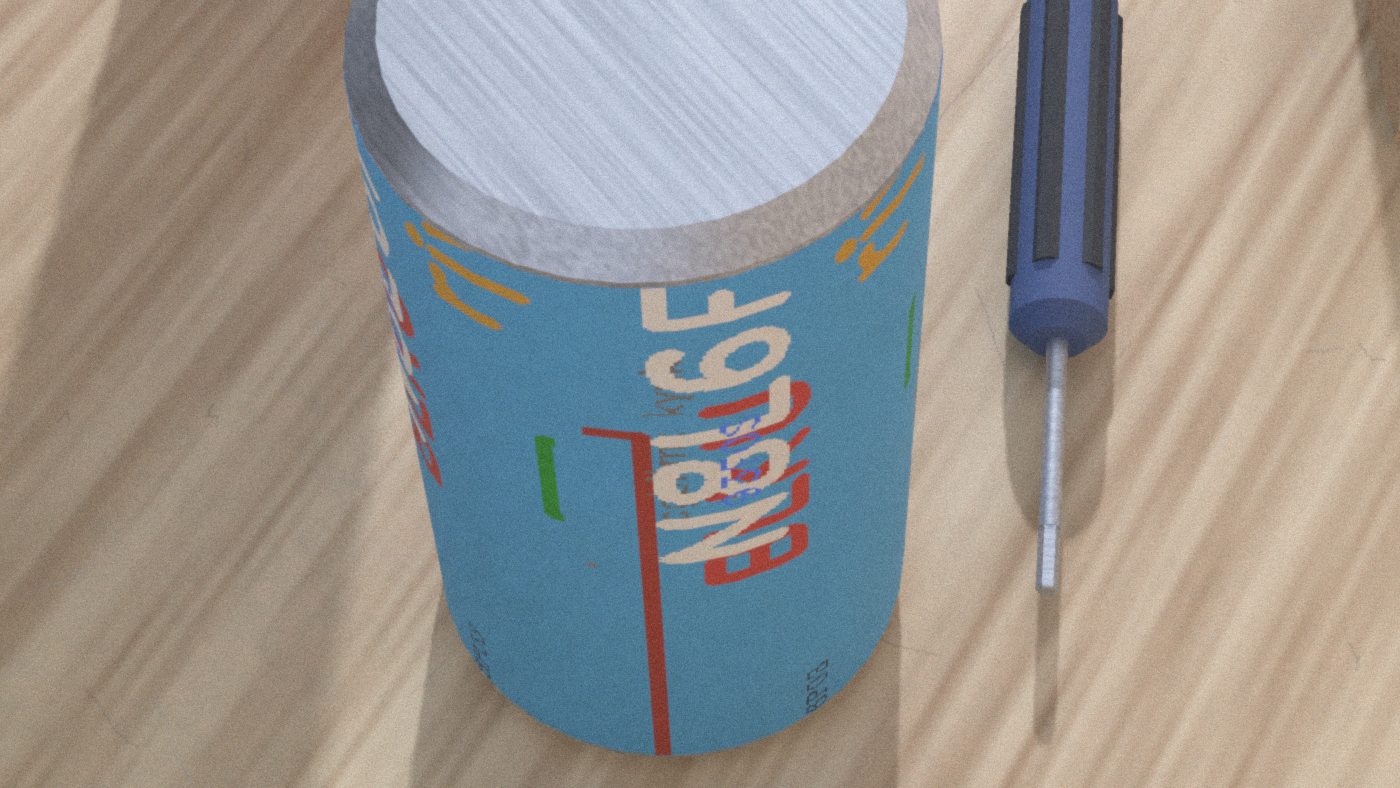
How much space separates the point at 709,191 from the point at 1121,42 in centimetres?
17.2

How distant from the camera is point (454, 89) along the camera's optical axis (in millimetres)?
310

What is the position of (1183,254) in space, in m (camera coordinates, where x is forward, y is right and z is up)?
(0.446, 0.074, 0.021)

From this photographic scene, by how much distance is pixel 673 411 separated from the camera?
1.058 ft

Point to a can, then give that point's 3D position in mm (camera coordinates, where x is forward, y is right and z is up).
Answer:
[657, 339], at (310, -5, 6)

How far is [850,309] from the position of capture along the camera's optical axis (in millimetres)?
321

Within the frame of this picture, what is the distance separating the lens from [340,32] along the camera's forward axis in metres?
0.473

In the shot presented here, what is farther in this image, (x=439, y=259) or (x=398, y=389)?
(x=398, y=389)

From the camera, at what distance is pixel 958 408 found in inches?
16.99

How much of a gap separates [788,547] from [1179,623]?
81mm

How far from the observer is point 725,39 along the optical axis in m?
0.313

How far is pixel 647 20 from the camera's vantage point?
1.034ft

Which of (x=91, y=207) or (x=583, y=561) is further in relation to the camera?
(x=91, y=207)

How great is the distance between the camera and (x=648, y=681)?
0.378 metres

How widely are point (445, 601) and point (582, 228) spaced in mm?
127

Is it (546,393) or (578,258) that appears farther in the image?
(546,393)

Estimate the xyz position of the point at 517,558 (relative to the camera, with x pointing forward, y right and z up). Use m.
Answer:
(0.361, -0.023, -0.020)

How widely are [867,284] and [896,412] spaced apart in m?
0.039
